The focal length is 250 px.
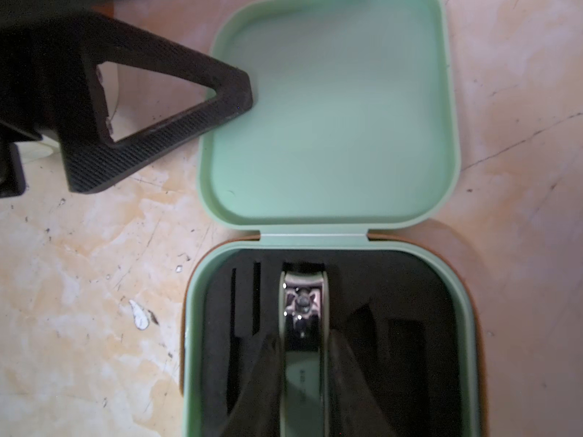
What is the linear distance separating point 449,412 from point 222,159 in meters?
0.14

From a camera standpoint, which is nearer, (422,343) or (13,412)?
(422,343)

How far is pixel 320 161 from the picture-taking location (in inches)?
4.51

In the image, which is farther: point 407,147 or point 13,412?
point 13,412

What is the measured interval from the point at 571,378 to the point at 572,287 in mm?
30

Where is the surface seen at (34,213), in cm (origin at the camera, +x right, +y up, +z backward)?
(-16.4, 0.3, -16.2)

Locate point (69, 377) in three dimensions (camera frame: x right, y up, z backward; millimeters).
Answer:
(-124, -83, -142)

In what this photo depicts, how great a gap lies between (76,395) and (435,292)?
19.1cm

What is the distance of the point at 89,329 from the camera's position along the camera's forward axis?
142 millimetres

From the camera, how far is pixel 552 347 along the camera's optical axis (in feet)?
0.29

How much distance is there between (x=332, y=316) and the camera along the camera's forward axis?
0.10m

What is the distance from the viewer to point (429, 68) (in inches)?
4.23

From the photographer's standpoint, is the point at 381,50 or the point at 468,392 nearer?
the point at 468,392

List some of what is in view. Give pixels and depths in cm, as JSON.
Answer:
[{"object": "mint green nail clipper case", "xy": [329, 113], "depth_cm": 11.6}, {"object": "silver clipper", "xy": [302, 298], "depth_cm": 9.6}]

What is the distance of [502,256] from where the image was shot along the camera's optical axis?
0.09 m

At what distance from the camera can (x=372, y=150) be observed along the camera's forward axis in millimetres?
110

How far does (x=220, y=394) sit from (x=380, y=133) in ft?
0.42

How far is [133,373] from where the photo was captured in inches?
5.19
